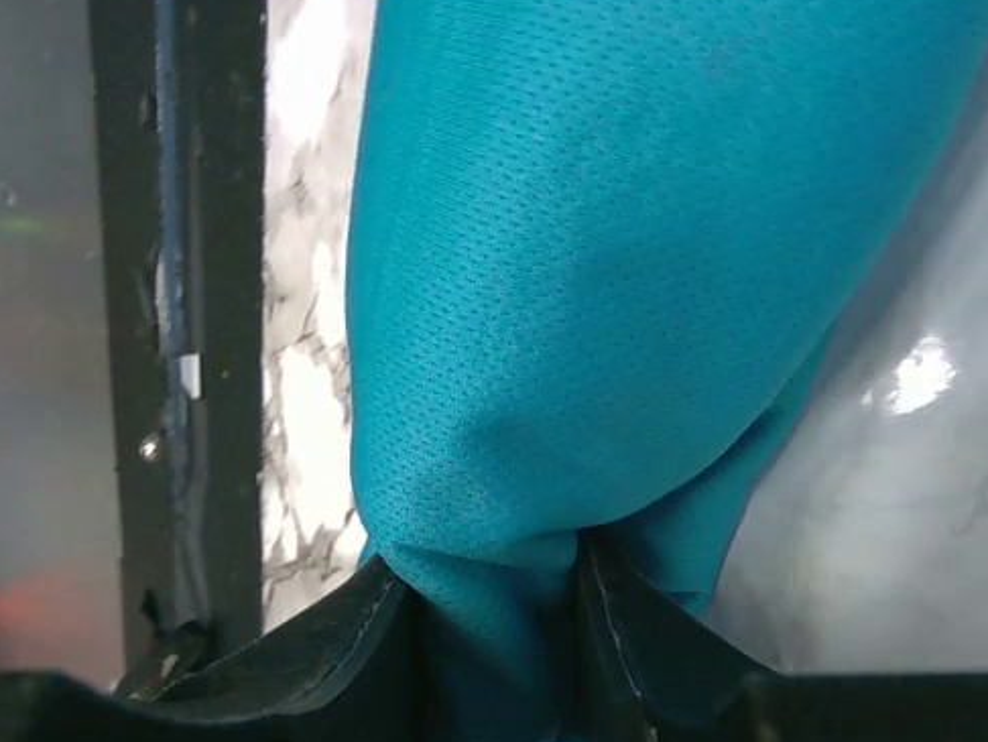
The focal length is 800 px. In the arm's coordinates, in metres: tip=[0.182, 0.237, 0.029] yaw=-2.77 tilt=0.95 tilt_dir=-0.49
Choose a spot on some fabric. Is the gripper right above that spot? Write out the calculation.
Fabric: pixel (643, 157)
Where the gripper would land: (576, 511)
Gap right in the picture ~ 0.049 m
Gap up in the picture ~ 0.060 m
Picture right, in the arm's axes = (cos(yaw), sin(yaw)) = (cos(-2.77), sin(-2.77)) = (-0.932, -0.363)
Picture up, in the arm's axes = (-sin(yaw), cos(yaw)) = (0.363, -0.932)
Move = gap right * picture right + gap up * picture up = 0.049 * (-0.932, -0.363) + 0.060 * (0.363, -0.932) = (-0.024, -0.074) m
Goal = tip + move = (0.182, 0.237) + (-0.024, -0.074) = (0.158, 0.163) m
Distance to move = sqrt((-0.024)**2 + (-0.074)**2) = 0.078 m
Lined up (within 0.02 m)? 0.078 >= 0.02, so no
